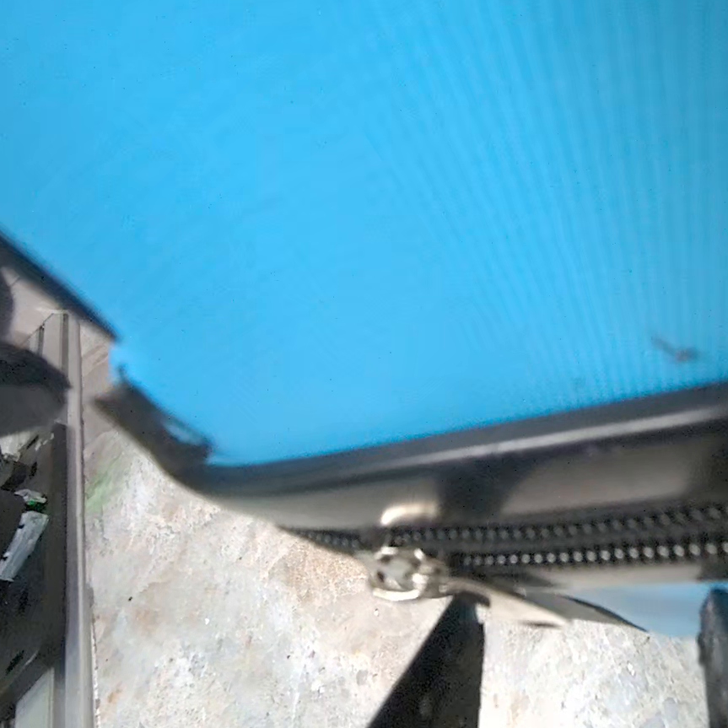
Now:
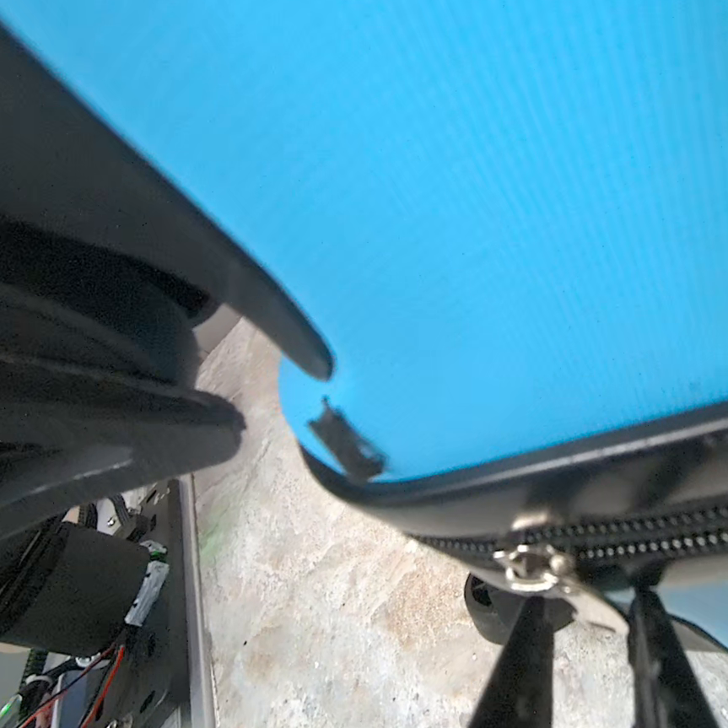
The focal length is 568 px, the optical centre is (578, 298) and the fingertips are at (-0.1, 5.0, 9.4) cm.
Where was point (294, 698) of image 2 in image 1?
[181, 656]
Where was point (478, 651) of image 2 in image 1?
[381, 607]
